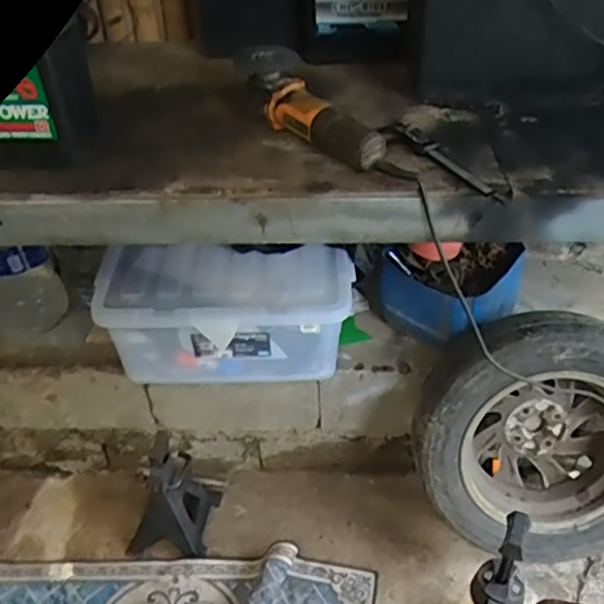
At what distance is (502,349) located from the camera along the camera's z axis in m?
1.257

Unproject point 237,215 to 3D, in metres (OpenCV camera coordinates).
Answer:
(-0.089, -0.119, 0.872)

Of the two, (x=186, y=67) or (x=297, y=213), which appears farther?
(x=186, y=67)

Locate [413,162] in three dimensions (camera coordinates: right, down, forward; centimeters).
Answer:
(15.8, -19.8, 89.9)

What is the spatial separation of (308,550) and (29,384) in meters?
0.780

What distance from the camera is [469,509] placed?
4.504 ft

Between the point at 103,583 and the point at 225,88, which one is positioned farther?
the point at 103,583

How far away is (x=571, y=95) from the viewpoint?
102.8cm

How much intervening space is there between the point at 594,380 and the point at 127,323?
946 mm

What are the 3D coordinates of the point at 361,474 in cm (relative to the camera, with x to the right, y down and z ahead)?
(15.5, 45.0, 165.0)

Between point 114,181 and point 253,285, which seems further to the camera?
point 253,285

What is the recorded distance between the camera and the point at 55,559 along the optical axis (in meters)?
1.530

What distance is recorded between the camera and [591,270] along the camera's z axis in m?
1.722

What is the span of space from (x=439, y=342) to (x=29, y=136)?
975 millimetres

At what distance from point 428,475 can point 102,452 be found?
859 mm

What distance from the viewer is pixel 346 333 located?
1516mm

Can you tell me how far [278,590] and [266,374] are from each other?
0.467 meters

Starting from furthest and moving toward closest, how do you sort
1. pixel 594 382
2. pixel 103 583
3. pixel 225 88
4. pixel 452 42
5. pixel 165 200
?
pixel 103 583 → pixel 594 382 → pixel 225 88 → pixel 452 42 → pixel 165 200

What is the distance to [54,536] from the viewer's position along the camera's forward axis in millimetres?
1580

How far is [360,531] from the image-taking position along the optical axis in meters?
1.566

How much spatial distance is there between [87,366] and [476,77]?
1.044 m

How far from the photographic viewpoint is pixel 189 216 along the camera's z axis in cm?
87.4

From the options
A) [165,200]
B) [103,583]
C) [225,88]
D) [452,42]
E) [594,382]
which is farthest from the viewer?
[103,583]
